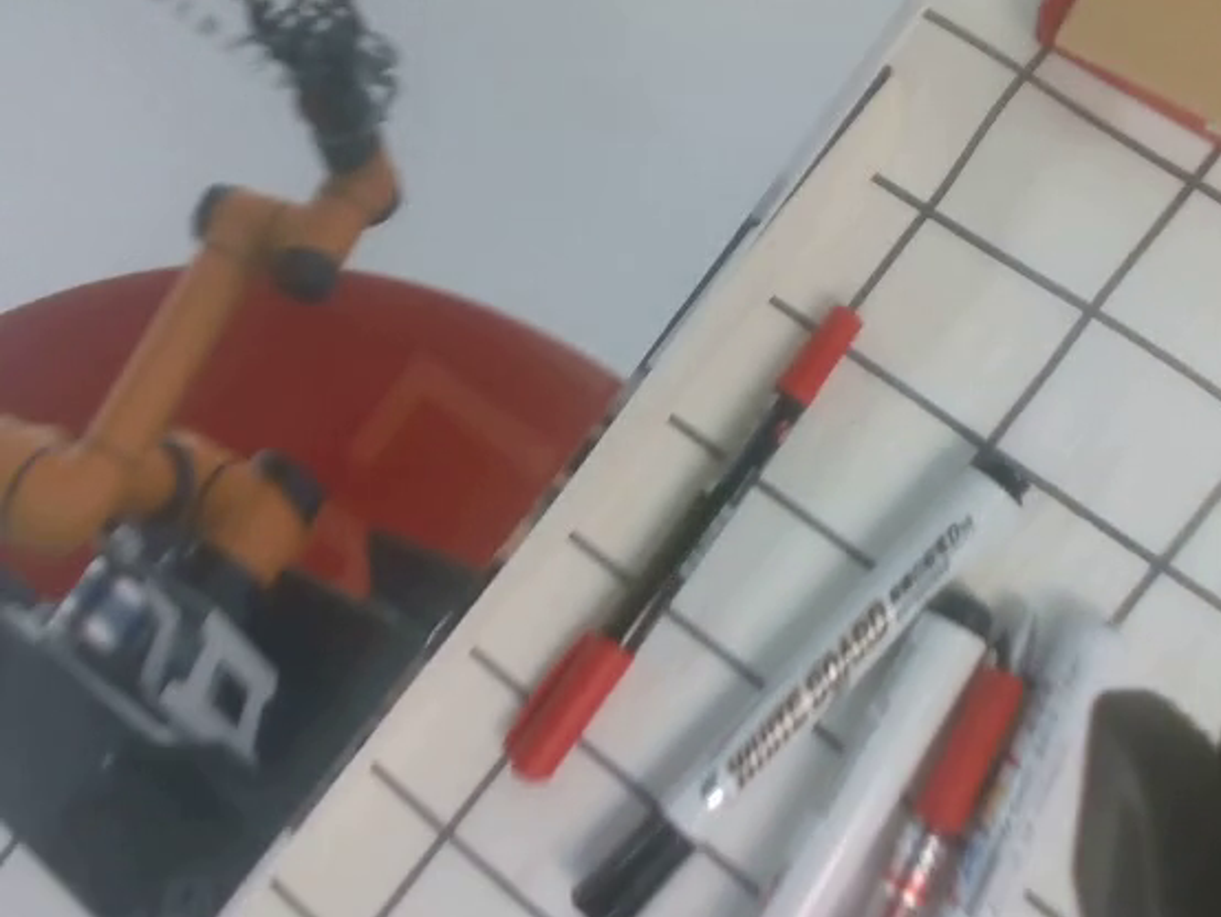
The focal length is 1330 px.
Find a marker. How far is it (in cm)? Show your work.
Position in the image: (576, 688)
Opposite edges: (514, 771), (857, 314)
Apparent span = sqrt((857 - 514)**2 + (771 - 314)**2) = 571 px
Actual span ~ 14.2 cm
Distance from the camera = focal length * actual span / apparent span = 1330 * 14.2 / 571 = 33.1 cm
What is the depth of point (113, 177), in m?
0.355
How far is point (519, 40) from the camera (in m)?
0.334
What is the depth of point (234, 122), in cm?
34.9
